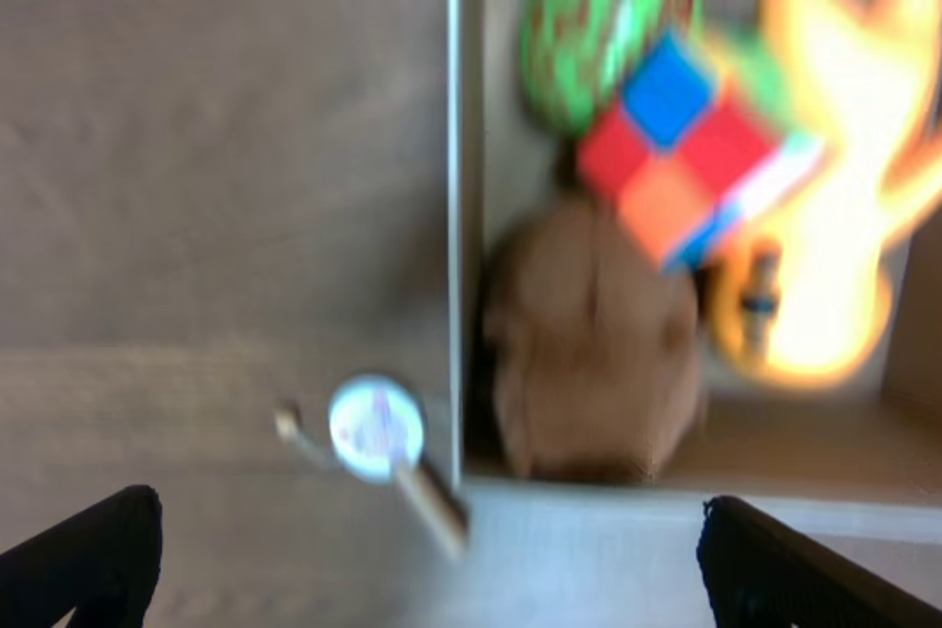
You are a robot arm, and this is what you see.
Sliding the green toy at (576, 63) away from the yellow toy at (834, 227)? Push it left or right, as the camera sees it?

left

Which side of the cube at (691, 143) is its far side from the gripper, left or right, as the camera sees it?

right

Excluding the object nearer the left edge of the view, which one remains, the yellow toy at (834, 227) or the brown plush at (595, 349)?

the yellow toy

